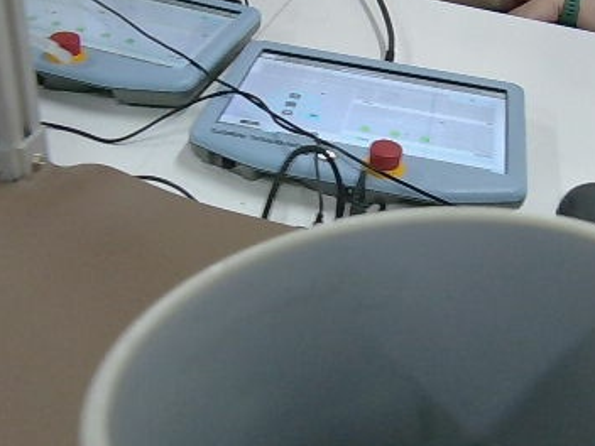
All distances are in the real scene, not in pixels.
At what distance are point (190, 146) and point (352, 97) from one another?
166 mm

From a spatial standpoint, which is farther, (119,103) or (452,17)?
(452,17)

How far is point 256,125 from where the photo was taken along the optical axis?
70.5 cm

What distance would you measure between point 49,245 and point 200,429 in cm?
33.6

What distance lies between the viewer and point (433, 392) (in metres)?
0.148

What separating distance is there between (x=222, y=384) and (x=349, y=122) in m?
0.606

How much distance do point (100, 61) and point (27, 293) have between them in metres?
0.408

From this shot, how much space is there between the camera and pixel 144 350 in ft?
0.397

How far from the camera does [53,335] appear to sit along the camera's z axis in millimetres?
393

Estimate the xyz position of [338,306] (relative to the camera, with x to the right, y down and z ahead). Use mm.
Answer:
(8, 15, 143)

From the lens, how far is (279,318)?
0.457ft

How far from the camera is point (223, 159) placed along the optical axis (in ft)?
2.262

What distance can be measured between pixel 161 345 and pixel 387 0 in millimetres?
989

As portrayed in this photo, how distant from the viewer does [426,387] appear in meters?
0.148

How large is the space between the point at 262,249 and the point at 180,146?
596 millimetres

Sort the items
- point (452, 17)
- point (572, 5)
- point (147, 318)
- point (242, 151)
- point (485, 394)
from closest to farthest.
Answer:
point (147, 318) < point (485, 394) < point (242, 151) < point (452, 17) < point (572, 5)

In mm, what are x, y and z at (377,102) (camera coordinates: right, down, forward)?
(79, -119, 759)

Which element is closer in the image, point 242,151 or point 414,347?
point 414,347

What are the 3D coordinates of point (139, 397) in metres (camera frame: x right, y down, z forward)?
(-0.023, 0.025, 0.118)

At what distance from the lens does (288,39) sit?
36.24 inches

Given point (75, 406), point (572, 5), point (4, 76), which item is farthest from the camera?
point (572, 5)

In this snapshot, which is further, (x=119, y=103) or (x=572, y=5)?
(x=572, y=5)

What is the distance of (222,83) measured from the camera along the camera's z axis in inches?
29.72
